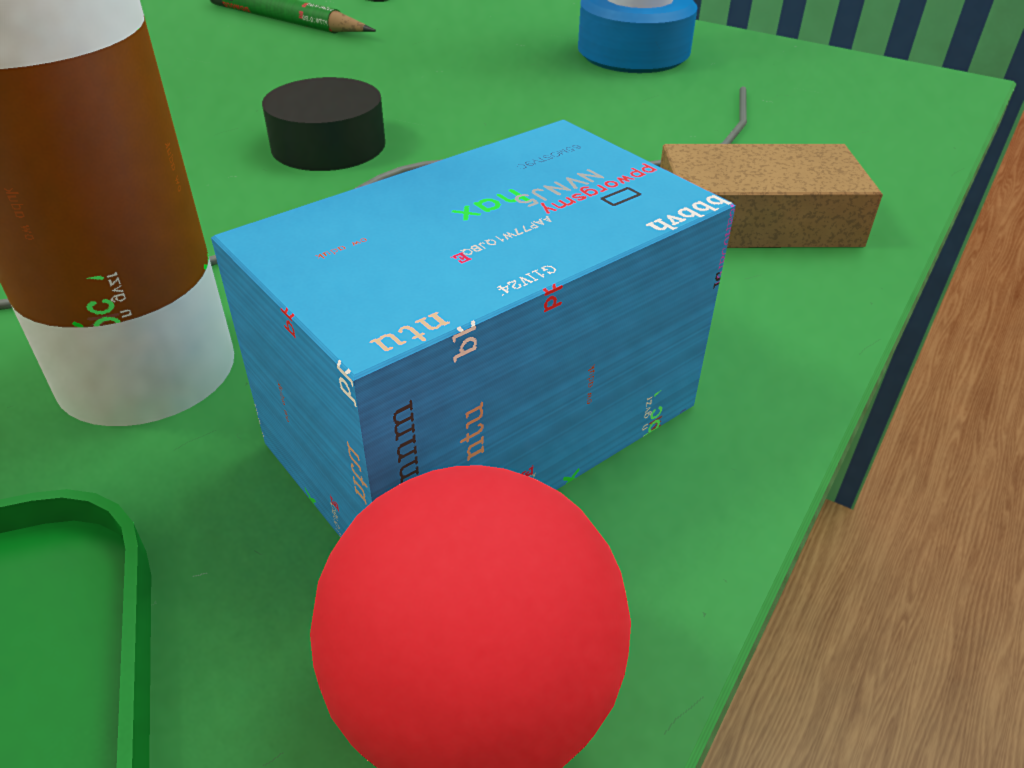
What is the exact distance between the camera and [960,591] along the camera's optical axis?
3.280 ft

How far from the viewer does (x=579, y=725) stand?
15.2 cm

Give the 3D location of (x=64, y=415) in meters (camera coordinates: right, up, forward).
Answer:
(-0.147, -0.010, 0.271)

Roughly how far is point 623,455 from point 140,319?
0.153m

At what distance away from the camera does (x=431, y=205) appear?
0.737 ft

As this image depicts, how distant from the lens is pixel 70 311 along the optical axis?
0.237 m

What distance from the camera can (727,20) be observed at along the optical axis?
2.744 ft

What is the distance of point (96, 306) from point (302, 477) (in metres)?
0.077

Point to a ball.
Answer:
[470, 625]

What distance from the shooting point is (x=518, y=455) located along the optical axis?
0.735 feet

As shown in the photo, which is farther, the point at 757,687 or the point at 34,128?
the point at 757,687

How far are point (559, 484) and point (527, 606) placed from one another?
0.102 metres

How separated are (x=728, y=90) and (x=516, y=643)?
0.429 metres

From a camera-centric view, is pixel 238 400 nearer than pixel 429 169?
No

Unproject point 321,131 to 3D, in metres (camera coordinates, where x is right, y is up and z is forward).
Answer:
(-0.091, 0.120, 0.392)

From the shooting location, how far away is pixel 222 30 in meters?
0.562

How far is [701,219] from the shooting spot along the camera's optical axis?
22.1cm

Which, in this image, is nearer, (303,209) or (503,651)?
(503,651)
